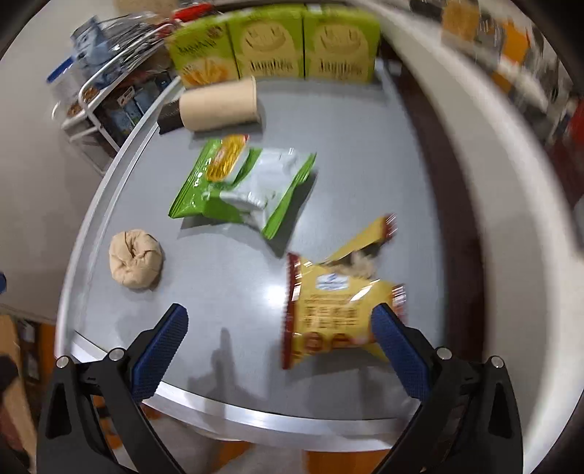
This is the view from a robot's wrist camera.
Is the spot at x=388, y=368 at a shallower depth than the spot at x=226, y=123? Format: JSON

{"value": true}

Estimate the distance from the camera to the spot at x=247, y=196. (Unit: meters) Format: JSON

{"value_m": 0.151}

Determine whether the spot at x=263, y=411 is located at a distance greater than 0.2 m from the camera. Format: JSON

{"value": false}

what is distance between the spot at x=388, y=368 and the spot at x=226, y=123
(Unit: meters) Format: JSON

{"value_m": 0.276}

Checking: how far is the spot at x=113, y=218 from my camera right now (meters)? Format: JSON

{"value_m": 0.205}

